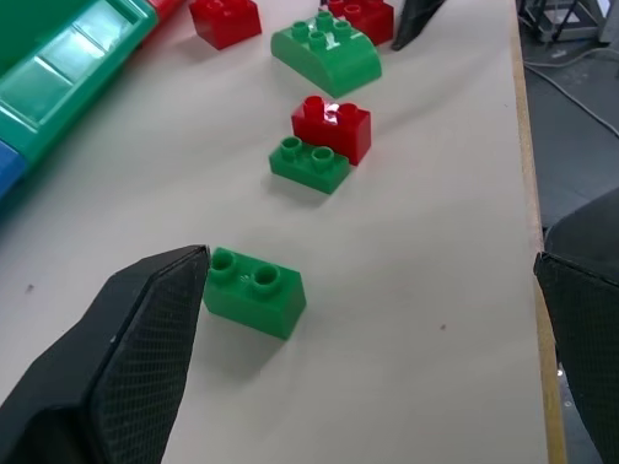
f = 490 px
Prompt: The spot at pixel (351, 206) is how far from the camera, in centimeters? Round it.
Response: 20 centimeters

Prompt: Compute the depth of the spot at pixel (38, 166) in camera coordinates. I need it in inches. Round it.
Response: 10 inches

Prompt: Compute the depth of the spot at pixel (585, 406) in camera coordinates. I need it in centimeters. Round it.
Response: 8 centimeters

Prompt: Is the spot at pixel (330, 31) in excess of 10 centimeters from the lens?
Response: Yes

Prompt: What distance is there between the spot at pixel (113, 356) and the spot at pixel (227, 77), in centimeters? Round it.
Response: 24 centimeters

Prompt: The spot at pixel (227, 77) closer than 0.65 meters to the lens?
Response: Yes

